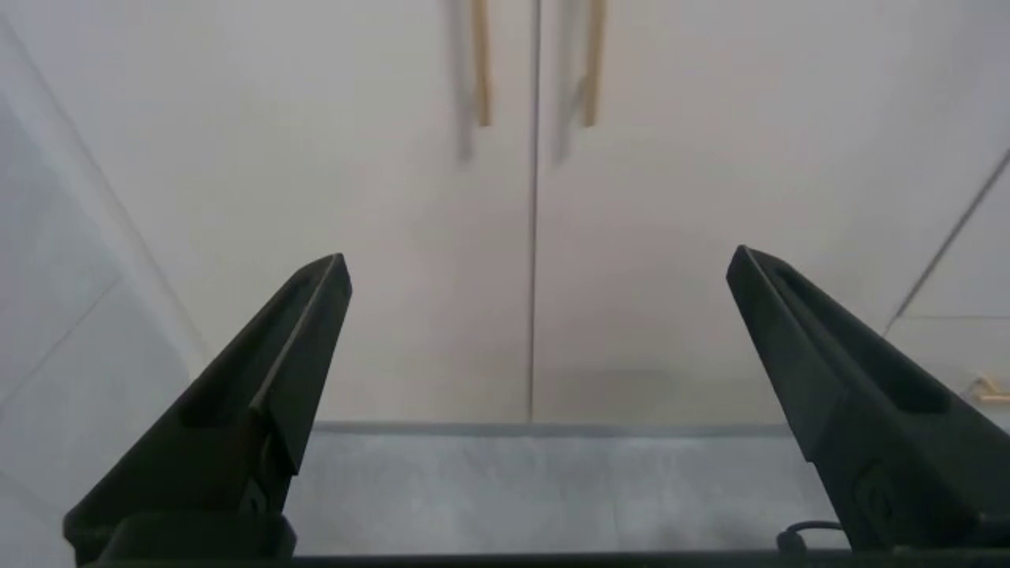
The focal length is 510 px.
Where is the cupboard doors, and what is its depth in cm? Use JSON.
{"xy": [712, 237], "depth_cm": 50.8}
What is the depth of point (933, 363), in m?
0.641
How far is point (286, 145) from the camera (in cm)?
44.8
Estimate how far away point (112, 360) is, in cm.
54.9
